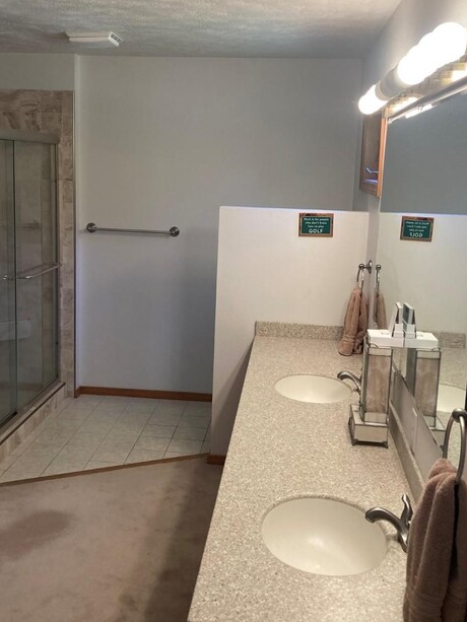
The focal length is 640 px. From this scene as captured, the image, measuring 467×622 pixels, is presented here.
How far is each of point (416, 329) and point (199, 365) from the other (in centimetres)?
271

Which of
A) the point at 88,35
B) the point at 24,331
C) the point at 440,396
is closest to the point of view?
the point at 440,396

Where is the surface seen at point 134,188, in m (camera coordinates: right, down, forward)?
(-0.65, -0.81, 4.19)

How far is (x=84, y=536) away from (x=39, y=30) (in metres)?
2.50

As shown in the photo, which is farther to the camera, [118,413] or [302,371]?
[118,413]

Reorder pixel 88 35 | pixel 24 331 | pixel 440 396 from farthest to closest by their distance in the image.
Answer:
pixel 24 331, pixel 88 35, pixel 440 396

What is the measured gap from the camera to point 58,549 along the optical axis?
2.69 meters

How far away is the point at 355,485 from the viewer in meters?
1.74

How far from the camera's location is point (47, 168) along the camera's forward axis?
4.02m

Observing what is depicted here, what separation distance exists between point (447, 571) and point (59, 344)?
3.55m

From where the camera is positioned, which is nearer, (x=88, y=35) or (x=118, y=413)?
(x=88, y=35)

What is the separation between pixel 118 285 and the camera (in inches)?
171

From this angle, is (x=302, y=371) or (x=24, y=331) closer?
(x=302, y=371)

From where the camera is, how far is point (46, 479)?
328 centimetres

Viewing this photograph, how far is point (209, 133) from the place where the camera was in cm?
410

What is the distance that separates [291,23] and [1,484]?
2.65 meters

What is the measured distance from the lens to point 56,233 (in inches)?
165

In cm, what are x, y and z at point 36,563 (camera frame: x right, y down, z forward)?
(-79, 101, 259)

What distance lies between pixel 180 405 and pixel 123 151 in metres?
1.74

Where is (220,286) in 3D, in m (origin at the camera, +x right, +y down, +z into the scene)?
(-0.07, -0.13, 3.36)

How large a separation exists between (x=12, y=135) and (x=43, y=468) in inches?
71.0

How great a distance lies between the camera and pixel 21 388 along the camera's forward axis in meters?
3.85

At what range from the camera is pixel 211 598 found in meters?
1.27
